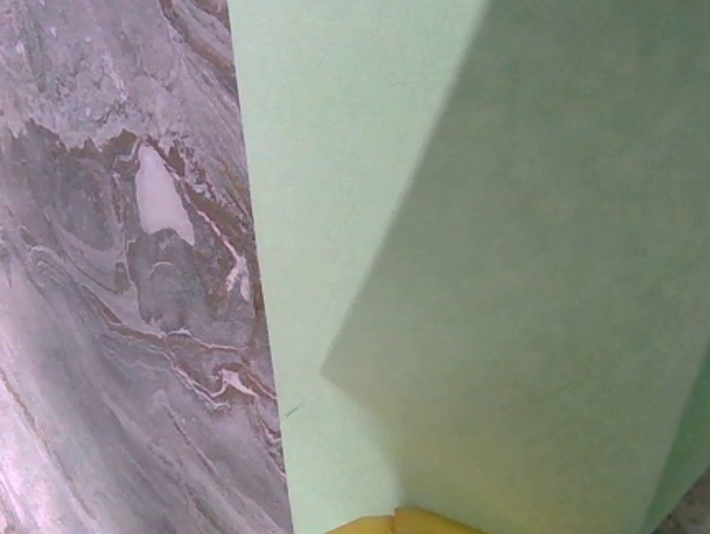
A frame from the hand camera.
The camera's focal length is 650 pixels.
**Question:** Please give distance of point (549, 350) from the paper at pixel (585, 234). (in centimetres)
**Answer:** roughly 1.3 centimetres

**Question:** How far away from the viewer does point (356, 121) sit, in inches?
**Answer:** roughly 3.0 inches

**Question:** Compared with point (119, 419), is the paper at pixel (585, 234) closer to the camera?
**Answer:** yes

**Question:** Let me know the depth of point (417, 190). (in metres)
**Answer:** roughly 0.073 metres

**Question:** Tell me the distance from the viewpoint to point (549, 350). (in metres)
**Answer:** roughly 0.065 metres

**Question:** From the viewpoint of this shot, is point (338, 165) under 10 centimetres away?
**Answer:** yes

